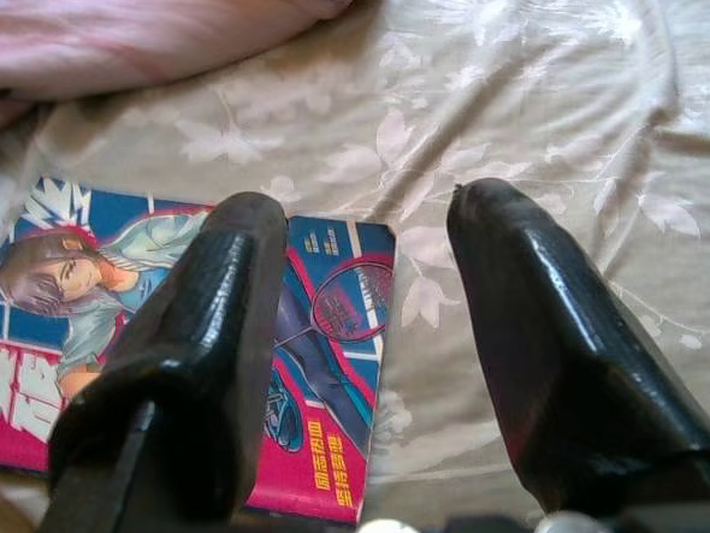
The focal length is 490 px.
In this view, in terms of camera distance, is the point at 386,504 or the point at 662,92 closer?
the point at 386,504

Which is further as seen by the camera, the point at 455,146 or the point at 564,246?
the point at 455,146

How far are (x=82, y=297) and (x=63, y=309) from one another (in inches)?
0.40

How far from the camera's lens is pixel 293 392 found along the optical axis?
0.23m

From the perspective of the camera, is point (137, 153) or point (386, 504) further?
point (137, 153)

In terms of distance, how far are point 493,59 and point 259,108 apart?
0.19 m

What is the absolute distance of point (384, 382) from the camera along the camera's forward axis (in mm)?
242

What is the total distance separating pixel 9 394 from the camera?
0.22 meters

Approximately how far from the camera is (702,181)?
0.31 meters

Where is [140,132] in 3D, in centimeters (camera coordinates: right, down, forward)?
(-14.1, -8.7, 31.3)

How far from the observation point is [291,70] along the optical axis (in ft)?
1.15

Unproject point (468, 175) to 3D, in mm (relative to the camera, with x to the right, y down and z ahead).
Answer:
(74, -60, 310)

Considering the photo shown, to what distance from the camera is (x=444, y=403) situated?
237mm

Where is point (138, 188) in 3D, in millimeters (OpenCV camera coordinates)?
(-132, -48, 292)

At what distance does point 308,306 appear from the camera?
0.824 feet

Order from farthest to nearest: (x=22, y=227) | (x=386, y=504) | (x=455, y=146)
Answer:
(x=455, y=146)
(x=22, y=227)
(x=386, y=504)

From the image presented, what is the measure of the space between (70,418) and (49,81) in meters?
0.31

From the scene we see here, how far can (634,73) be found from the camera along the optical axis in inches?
14.27

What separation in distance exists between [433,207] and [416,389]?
4.49 inches

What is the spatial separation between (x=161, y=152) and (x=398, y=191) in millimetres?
154

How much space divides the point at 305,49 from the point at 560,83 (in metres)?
0.20

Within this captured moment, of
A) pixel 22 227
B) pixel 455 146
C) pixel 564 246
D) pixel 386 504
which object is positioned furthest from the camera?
pixel 455 146

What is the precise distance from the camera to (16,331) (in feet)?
0.78
